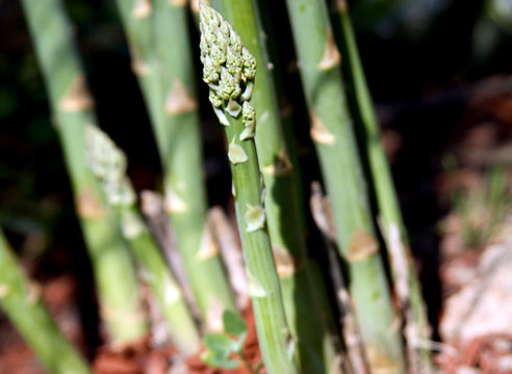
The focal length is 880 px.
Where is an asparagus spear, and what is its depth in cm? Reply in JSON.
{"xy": [139, 237], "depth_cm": 46.1}
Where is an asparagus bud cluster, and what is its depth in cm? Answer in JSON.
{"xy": [227, 71], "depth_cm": 31.4}
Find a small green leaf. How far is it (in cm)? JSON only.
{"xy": [218, 361], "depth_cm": 37.8}
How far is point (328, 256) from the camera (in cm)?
41.5
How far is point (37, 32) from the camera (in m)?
0.503
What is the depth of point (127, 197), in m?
0.455
